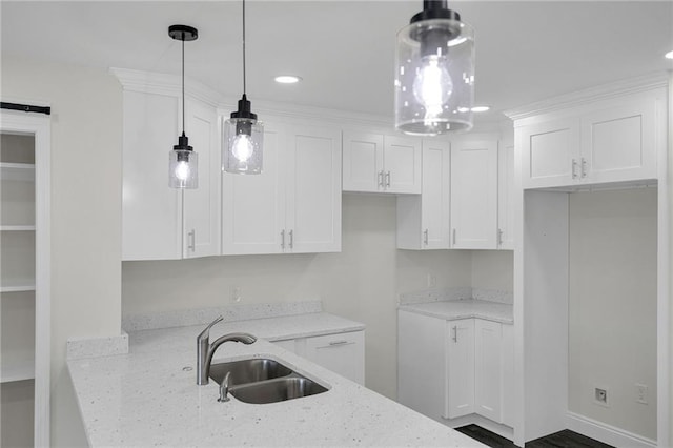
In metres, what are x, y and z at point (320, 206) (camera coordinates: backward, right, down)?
(-3.88, -0.12, -0.13)

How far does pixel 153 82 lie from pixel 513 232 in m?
2.76

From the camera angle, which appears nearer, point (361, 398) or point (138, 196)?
point (361, 398)

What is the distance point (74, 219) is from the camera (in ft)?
9.07

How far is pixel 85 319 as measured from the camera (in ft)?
9.18

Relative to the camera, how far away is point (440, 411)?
4.14 m

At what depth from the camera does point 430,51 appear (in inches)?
40.8

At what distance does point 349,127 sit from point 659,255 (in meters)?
2.25

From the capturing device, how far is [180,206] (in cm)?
305

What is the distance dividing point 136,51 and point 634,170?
2.88 m

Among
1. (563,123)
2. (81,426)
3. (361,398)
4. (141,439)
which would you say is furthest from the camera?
(563,123)

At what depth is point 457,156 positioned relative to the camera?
449 centimetres

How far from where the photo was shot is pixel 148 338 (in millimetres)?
3275

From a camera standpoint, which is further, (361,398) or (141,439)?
(361,398)

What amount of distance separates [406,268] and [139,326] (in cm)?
235

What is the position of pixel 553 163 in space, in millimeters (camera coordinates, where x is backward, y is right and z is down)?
(-3572, 1506, -419)

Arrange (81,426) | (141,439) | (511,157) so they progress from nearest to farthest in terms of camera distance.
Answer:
(141,439)
(81,426)
(511,157)

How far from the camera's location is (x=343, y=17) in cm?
216

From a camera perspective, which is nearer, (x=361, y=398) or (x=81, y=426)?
(x=361, y=398)

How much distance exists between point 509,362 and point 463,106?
330cm

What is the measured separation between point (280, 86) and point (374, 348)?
2431 millimetres

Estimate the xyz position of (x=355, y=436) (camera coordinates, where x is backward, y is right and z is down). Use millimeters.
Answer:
(-1731, 65, 716)

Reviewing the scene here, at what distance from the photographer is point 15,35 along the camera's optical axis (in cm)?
236
